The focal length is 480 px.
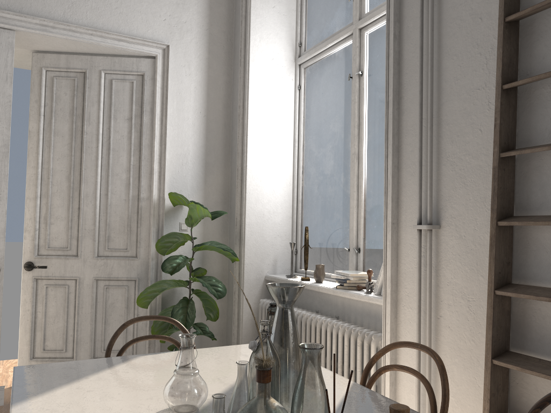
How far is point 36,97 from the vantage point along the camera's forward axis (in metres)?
4.05

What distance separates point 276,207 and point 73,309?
193 centimetres

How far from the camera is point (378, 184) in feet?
11.0

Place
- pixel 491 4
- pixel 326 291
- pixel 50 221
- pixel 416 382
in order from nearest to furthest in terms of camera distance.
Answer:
1. pixel 491 4
2. pixel 416 382
3. pixel 326 291
4. pixel 50 221

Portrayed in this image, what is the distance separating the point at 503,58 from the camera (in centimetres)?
180

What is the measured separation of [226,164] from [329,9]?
1.60 m

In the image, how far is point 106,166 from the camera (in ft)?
13.4

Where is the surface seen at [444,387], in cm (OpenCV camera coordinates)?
(56, 58, 157)

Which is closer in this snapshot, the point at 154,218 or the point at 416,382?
the point at 416,382

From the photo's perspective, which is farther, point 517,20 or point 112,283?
point 112,283

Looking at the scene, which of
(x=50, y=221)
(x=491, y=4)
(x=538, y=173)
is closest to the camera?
(x=538, y=173)

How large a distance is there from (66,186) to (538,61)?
3.60 metres

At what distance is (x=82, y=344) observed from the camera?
3.99 m

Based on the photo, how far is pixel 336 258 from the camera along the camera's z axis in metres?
3.74

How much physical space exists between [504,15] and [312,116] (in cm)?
242

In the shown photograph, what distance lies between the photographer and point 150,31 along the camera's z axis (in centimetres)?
412

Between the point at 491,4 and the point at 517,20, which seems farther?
the point at 491,4

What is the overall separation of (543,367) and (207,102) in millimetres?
3466

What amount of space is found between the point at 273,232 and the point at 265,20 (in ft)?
6.18

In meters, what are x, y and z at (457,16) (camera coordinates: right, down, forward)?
(0.81, -0.86, 2.12)

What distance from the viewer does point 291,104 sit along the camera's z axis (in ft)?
14.2

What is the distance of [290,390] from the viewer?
1.35 meters

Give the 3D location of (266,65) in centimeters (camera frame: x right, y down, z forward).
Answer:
(-8, -128, 422)
